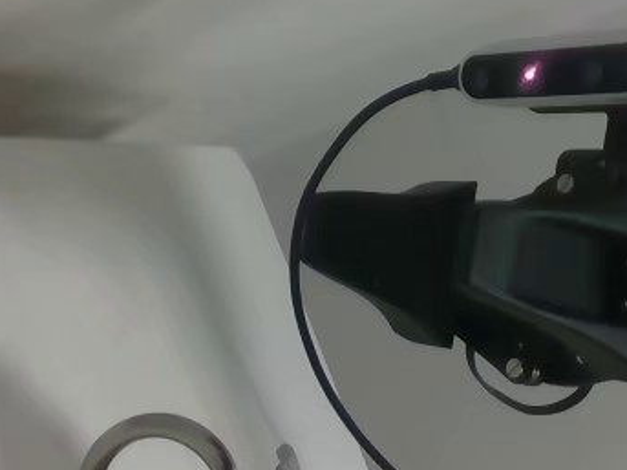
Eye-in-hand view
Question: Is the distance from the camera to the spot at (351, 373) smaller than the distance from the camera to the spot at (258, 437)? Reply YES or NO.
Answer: NO

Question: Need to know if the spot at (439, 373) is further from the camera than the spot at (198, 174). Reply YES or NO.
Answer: YES

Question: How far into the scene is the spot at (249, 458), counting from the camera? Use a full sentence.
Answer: From the lens, the spot at (249, 458) is about 59.3 cm away.

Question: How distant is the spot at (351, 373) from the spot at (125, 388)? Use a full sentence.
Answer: The actual distance between the spot at (125, 388) and the spot at (351, 373) is close to 37.2 cm.

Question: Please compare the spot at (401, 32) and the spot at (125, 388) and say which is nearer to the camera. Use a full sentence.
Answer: Of the spot at (401, 32) and the spot at (125, 388), nearest the camera position is the spot at (125, 388).

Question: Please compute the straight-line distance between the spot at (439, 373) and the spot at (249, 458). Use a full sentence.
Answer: In the real scene, the spot at (439, 373) and the spot at (249, 458) are separated by 25.6 cm, point to point.

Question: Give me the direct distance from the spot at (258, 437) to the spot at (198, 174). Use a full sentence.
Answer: Between the spot at (258, 437) and the spot at (198, 174), the distance is 16.8 cm.

